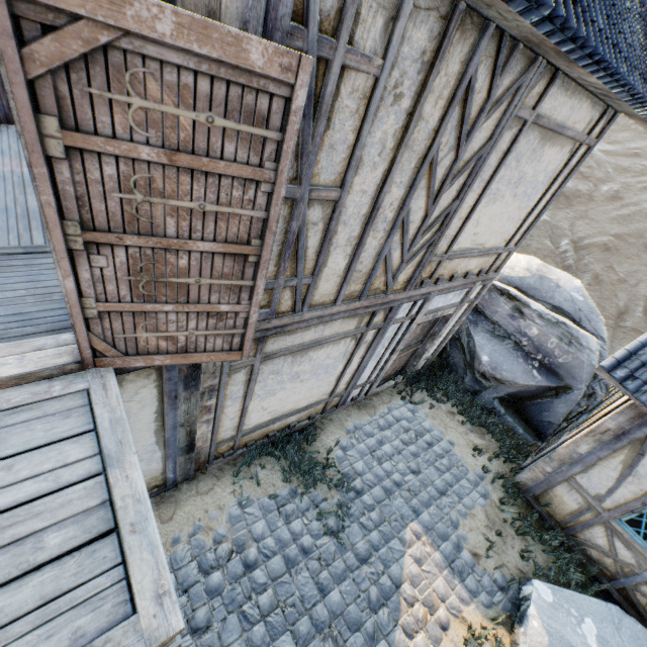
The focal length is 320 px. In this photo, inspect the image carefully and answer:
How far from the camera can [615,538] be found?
526 centimetres

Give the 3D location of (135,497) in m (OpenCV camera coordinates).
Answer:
(-1.11, 1.03, 1.91)

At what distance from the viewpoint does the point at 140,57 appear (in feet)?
4.42

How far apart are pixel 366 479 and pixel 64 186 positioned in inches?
225

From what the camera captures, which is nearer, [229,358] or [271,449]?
[229,358]

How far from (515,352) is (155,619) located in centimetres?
796

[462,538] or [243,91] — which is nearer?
[243,91]

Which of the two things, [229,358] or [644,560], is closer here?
[229,358]

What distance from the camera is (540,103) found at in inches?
133

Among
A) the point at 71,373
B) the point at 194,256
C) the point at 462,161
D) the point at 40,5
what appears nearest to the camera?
the point at 40,5

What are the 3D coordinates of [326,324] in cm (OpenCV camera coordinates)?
(3, 1, 410)

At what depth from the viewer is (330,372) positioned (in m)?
5.18

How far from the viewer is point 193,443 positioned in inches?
165

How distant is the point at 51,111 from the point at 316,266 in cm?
215

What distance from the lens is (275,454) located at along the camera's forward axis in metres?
5.49

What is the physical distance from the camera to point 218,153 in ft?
5.54

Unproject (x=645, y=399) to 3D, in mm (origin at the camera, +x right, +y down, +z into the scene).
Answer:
(4265, 1011, 4285)

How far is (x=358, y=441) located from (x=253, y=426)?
2249 mm

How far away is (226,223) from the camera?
1.97m

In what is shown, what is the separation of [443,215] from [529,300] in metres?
4.97

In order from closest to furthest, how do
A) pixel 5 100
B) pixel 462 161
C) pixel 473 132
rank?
pixel 473 132
pixel 462 161
pixel 5 100

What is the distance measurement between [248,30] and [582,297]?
939cm

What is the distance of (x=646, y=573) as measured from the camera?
499 centimetres
